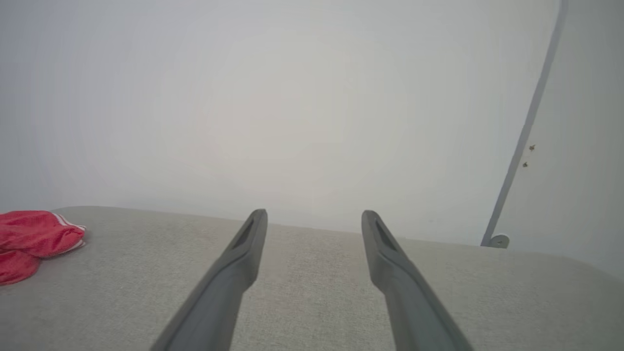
Depth reading at the point at 334,105 in cm? Digits only. -> 48.1
Tell me the distance from the viewpoint to the point at 223,40. Give it in cm. Digits only. -> 46.9
Does the point at 253,138 lie farther from the camera than the point at 338,247? True or false? -> true
how far is the point at 334,105 from the point at 338,247 in real life
Give it in cm. Digits only. -> 28.4
the depth at the point at 318,316 in cm? Digits only. -> 24.9
If you measured straight from the point at 318,316 to the point at 560,98 with a ruler, what would you get in cm? Digits only. -> 58.6
